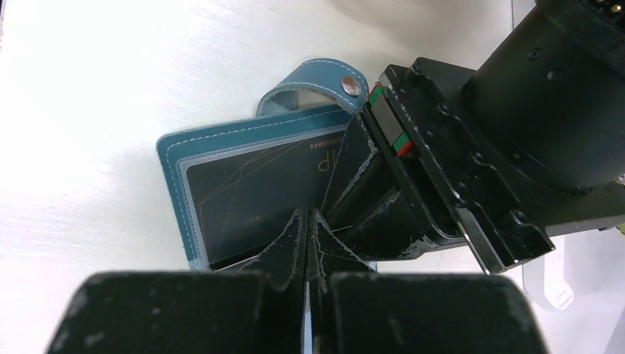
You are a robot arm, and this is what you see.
Input: Guess how far the point at (68, 280) is from the lens. Give it in cm. Answer in a sentence.
Output: The depth at the point at (68, 280) is 12.5 cm.
Input: Please give distance of the point at (117, 45) from the point at (542, 209). Give it in cm. Answer in a sentence.
Output: Measured in 3D, the distance from the point at (117, 45) to the point at (542, 209) is 14.9 cm.
Input: Which object, the point at (542, 209) or the point at (381, 18), has more distance to the camera? Answer in a sentence.
Output: In this photo, of the point at (542, 209) and the point at (381, 18), the more distant one is the point at (381, 18).
Input: Depth of the point at (117, 45) minus depth of the point at (118, 276), in cm? Answer in a sentence.
Output: Compared with the point at (118, 276), the point at (117, 45) is farther from the lens by 8.0 cm.
Input: depth from camera for the point at (531, 19)
Give it in cm. Answer in a sentence.
Output: The camera sees the point at (531, 19) at a depth of 9.3 cm.
Input: Estimate the camera's range to the point at (614, 161). Give it in cm. Answer in a sentence.
Output: From where the picture was taken, the point at (614, 161) is about 8.8 cm away.
Input: Straight-line distance, the point at (614, 161) to the point at (118, 276), in cm? Reply in plain English.
Output: Straight-line distance, the point at (614, 161) to the point at (118, 276): 12.0 cm.
